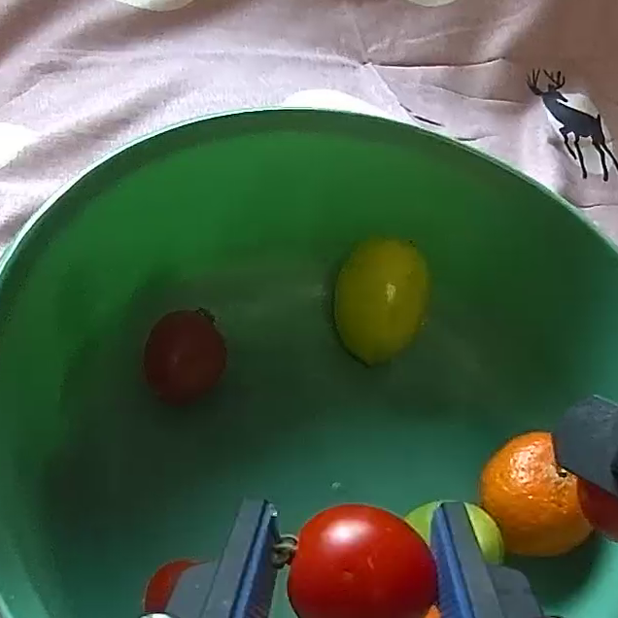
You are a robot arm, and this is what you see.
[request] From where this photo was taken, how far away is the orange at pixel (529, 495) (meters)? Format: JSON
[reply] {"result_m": 0.180}
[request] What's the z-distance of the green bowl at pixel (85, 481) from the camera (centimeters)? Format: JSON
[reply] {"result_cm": 16.4}
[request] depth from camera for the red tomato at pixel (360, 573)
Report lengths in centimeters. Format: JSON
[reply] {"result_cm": 9.9}
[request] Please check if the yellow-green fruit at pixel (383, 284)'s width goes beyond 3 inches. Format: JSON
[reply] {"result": false}
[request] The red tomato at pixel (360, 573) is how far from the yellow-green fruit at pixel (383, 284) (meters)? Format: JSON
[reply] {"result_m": 0.131}
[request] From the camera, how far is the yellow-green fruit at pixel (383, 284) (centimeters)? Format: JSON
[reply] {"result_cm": 21.2}
